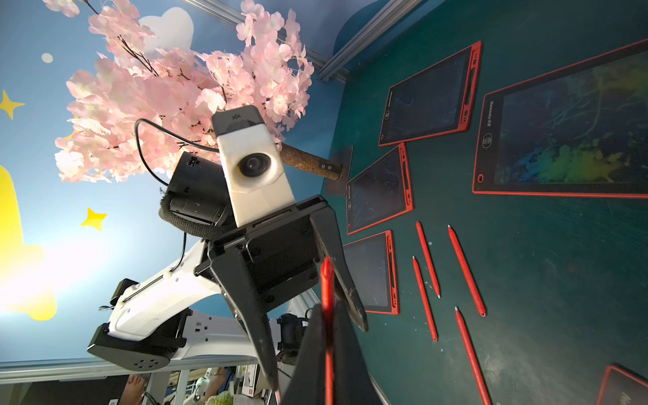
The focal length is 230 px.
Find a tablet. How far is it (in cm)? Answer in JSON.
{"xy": [563, 138], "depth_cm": 25.6}
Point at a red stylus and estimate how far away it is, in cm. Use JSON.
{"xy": [451, 231], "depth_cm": 34.8}
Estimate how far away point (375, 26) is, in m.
0.56
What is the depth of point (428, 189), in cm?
40.6
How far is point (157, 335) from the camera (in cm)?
35.8
